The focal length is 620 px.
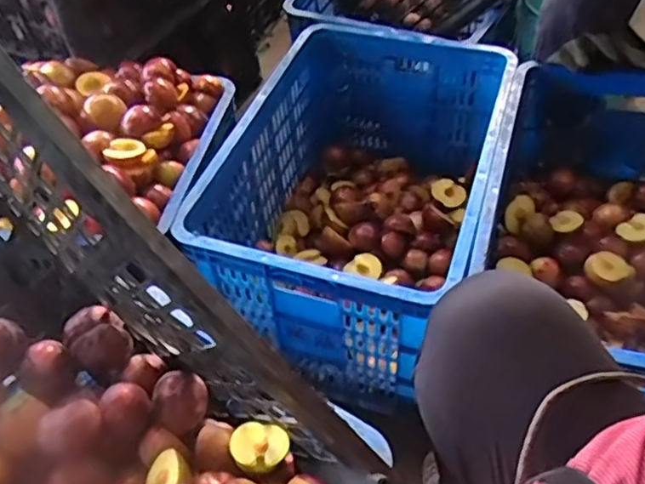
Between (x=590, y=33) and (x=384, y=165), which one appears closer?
(x=590, y=33)

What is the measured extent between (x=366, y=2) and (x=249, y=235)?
551 mm

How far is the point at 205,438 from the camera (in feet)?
1.986

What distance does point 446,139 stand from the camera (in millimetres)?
1182

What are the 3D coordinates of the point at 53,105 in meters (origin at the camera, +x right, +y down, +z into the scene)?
(-0.353, -0.179, 0.838)

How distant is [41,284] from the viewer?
2.120 ft

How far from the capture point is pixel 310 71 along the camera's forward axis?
1152 millimetres

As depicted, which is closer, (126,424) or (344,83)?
(126,424)

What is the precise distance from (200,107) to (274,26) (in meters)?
0.826

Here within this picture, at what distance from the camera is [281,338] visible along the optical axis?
34.60 inches

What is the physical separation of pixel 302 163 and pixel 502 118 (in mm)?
401

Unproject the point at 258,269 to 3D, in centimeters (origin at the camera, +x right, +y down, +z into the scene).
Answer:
(-7.8, 3.4, 76.4)

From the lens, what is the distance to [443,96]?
110.1cm

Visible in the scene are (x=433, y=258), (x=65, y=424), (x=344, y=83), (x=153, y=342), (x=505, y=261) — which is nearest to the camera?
(x=65, y=424)

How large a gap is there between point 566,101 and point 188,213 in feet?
2.102

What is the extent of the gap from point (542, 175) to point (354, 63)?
38.8cm

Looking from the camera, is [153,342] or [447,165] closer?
[153,342]

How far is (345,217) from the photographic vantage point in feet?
3.425

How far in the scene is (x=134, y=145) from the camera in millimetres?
816

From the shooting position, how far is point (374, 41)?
1.080m

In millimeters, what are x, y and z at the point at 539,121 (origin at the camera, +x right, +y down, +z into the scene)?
(368, -205, 1050)

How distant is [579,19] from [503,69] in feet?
0.523

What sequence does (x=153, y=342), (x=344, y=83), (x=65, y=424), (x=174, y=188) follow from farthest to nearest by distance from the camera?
1. (x=344, y=83)
2. (x=174, y=188)
3. (x=153, y=342)
4. (x=65, y=424)
